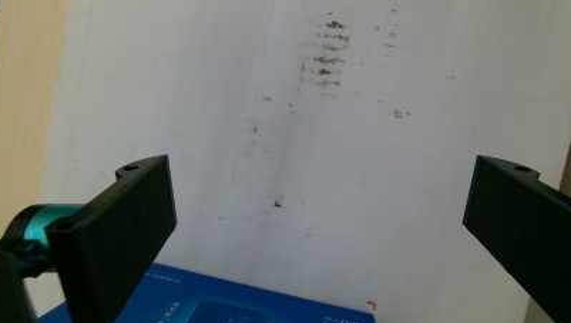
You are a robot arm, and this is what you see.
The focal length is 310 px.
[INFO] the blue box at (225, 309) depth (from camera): 26.4 cm.
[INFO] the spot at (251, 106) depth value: 30.1 cm.
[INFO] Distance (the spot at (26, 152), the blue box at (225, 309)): 27.1 cm.
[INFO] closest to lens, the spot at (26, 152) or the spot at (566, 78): The spot at (566, 78).
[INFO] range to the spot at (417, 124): 28.9 cm.
